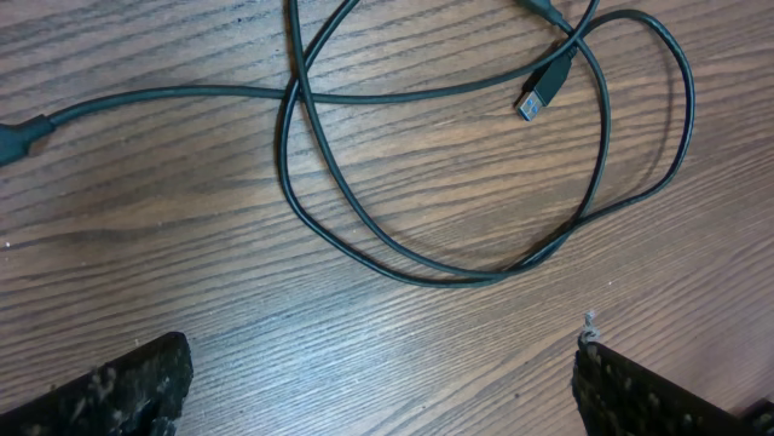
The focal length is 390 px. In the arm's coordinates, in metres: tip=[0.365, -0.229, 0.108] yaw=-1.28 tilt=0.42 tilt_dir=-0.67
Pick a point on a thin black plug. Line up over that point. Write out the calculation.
Thin black plug: pixel (22, 133)
Where the gripper would land: (308, 237)
Offset right in the image: about -0.109 m
Offset up in the image: about 0.050 m
Image right, in the arm's axes = (cos(yaw), sin(yaw)) = (cos(-1.28), sin(-1.28)) = (0.287, -0.958)
Image up, in the arm's axes = (-sin(yaw), cos(yaw)) = (0.958, 0.287)
Move = offset right * image right + offset up * image up = -0.109 * (0.287, -0.958) + 0.050 * (0.958, 0.287) = (0.017, 0.119) m
New position = tip + move = (0.365, -0.229) + (0.017, 0.119) = (0.382, -0.110) m
Length of the move = sqrt(0.017^2 + 0.119^2) = 0.120 m
Already lined up (within 0.02 m)? 0.120 >= 0.02, so no
